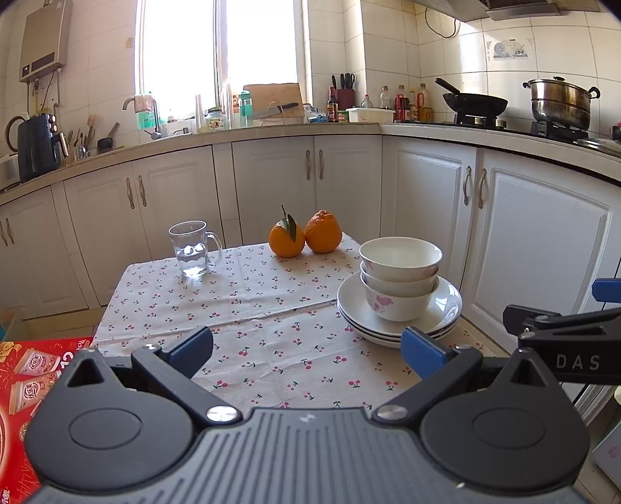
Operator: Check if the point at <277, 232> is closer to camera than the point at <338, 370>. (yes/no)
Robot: No.
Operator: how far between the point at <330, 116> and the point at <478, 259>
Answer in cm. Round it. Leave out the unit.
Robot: 121
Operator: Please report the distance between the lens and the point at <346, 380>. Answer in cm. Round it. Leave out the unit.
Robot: 32
